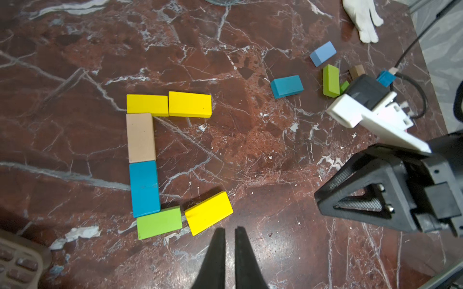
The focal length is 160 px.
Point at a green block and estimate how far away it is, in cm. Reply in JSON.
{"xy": [160, 223], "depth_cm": 19.9}
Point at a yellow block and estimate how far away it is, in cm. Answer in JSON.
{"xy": [213, 210], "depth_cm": 22.0}
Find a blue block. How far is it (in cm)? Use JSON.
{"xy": [143, 171], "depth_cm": 20.1}
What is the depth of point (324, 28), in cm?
38.6
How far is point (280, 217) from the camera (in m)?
0.265
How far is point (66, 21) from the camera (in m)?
0.217
